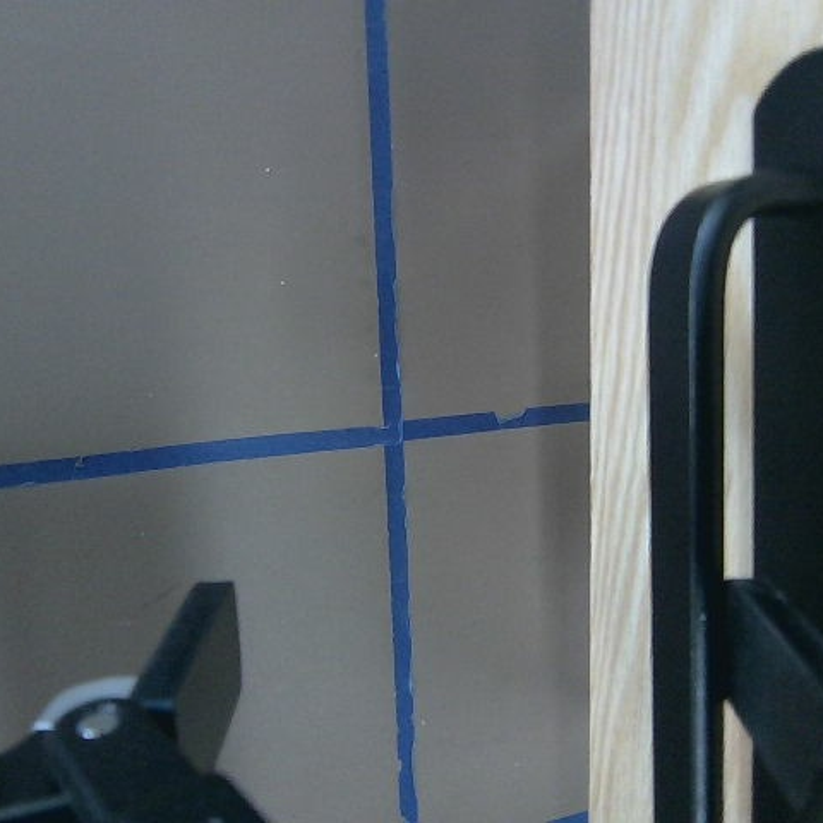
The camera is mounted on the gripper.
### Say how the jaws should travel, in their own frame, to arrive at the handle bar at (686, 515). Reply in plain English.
That's 35 mm to the right, 25 mm up and 17 mm back.

